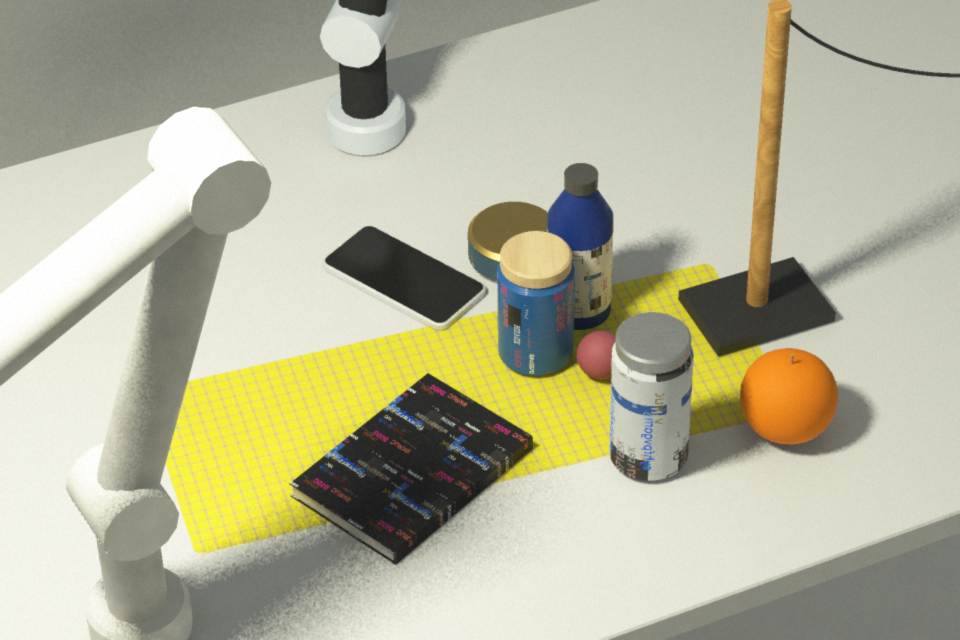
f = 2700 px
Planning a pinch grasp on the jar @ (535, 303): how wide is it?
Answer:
0.07 meters
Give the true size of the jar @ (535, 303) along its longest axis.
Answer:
0.13 meters
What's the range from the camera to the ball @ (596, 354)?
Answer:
2.36 meters
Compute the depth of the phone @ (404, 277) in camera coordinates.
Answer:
2.48 meters
